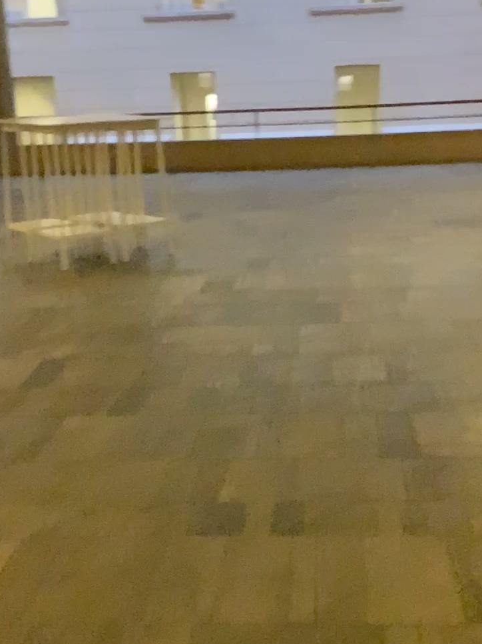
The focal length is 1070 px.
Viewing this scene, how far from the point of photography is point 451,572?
334 centimetres

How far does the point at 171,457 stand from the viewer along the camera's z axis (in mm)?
4445

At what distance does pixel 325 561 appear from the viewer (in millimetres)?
3450

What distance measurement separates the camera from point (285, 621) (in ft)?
10.1

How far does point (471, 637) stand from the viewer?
2.95m

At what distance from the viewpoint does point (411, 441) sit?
451 centimetres

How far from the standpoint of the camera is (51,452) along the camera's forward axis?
179 inches
